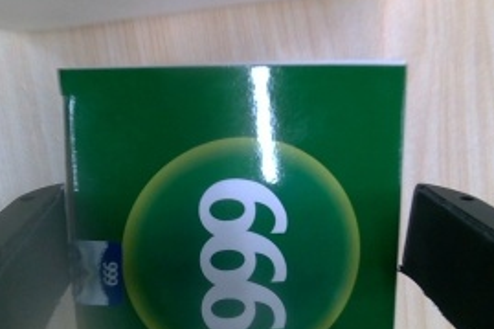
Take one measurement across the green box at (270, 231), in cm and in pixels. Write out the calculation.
True span ≈ 6.8 cm
Opposite edges: (72, 231), (397, 231)
Apparent span = 397 - 72 = 325 px
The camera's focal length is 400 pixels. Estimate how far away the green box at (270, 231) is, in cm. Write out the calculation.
Distance from the camera = focal length * true span / apparent span = 400 * 6.8 / 325 = 8.4 cm
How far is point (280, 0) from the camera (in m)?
0.159
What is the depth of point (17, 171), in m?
0.162
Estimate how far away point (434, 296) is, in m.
0.087
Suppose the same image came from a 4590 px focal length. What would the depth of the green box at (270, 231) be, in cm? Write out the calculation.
Distance from the camera = focal length * true span / apparent span = 4590 * 6.8 / 325 = 96.0 cm
